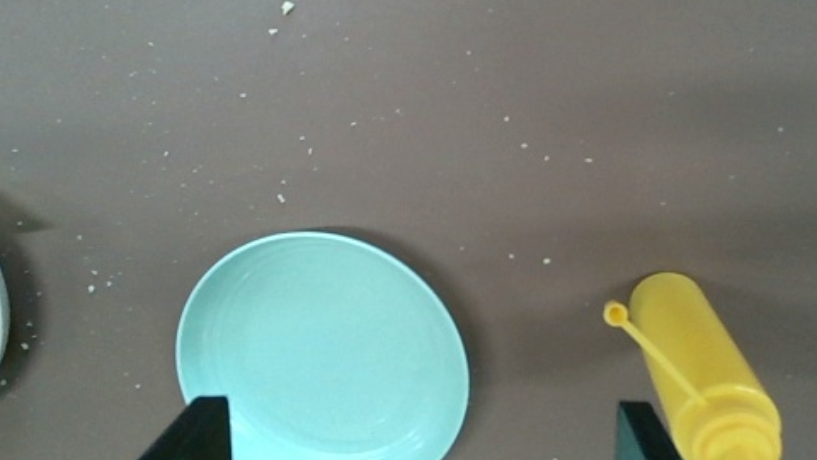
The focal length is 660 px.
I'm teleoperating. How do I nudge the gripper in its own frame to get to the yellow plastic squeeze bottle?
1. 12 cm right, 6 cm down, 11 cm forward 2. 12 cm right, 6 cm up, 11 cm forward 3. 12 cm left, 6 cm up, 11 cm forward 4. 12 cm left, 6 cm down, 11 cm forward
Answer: 1. 12 cm right, 6 cm down, 11 cm forward
